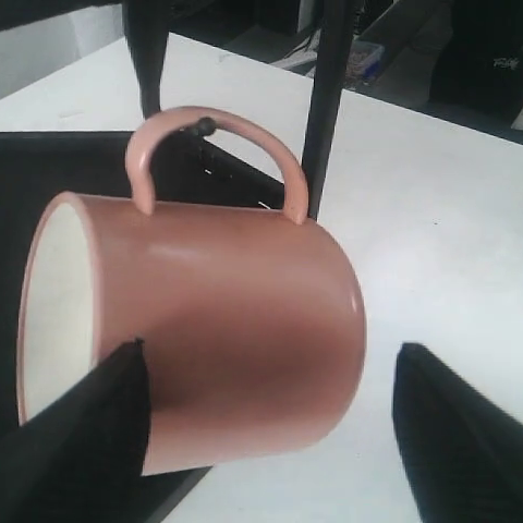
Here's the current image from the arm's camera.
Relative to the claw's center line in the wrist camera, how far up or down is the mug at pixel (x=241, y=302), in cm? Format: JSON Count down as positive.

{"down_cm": -0.7}

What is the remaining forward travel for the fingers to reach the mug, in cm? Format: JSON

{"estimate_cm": 2.4}

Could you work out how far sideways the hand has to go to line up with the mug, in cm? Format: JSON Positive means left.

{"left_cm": 0.8}

